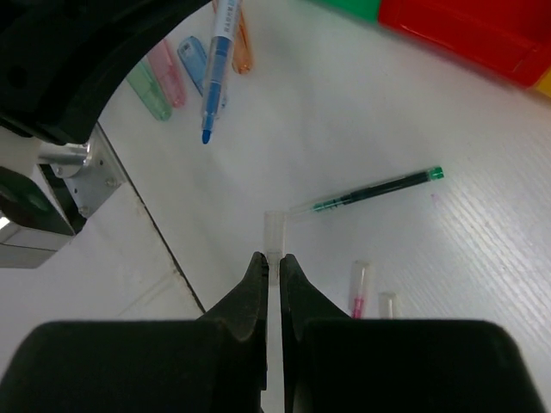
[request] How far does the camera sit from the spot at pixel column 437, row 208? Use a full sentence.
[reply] From the lens, the spot at pixel column 437, row 208 is about 277 mm away.
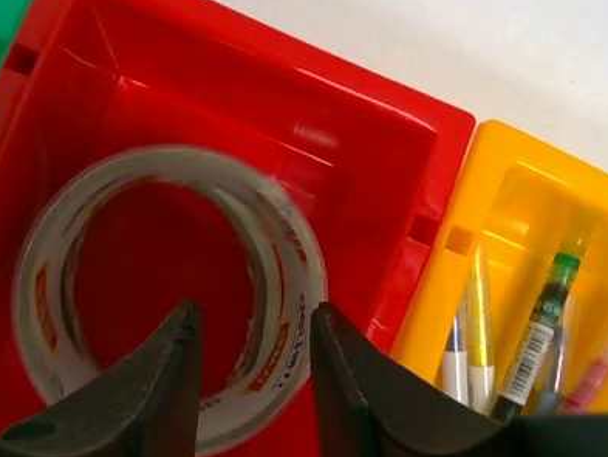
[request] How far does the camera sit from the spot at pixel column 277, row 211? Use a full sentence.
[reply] From the lens, the spot at pixel column 277, row 211 is about 167 mm away.
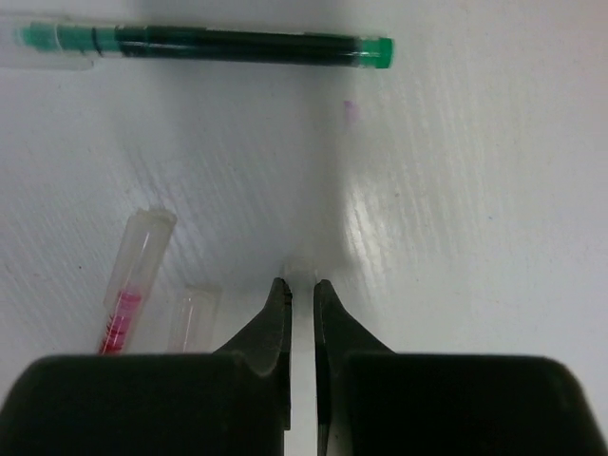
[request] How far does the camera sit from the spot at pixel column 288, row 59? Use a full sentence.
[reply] From the lens, the spot at pixel column 288, row 59 is about 117 mm away.
